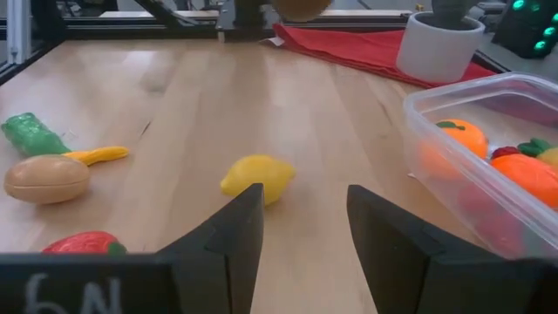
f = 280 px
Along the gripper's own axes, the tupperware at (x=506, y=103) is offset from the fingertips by 0.230 m to the right, 0.002 m up and 0.200 m forward.
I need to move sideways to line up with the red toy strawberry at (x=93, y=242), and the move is 0.123 m to the left.
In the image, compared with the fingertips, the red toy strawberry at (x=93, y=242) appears lower.
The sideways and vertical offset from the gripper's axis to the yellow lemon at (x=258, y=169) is 0.026 m to the left and 0.034 m down.
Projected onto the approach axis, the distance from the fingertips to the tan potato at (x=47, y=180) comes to 0.102 m.
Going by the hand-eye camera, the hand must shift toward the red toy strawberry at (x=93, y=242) down.
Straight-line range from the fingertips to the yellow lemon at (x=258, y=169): 0.117 m.
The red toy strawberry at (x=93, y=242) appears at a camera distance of 0.170 m.
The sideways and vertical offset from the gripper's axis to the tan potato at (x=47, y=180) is 0.191 m to the left and 0.040 m down.
